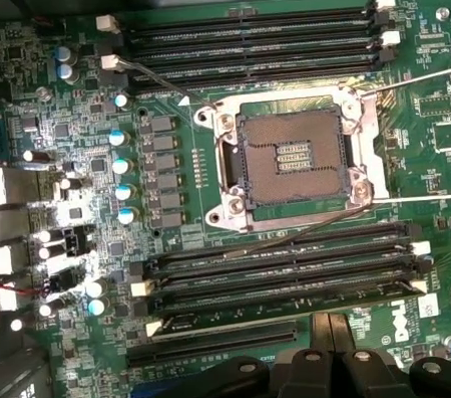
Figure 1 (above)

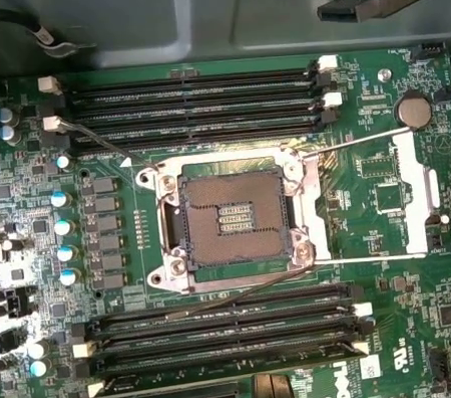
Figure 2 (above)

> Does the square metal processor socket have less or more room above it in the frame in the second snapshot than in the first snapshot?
More
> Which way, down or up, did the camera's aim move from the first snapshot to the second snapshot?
Up
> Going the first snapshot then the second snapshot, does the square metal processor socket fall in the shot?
Yes
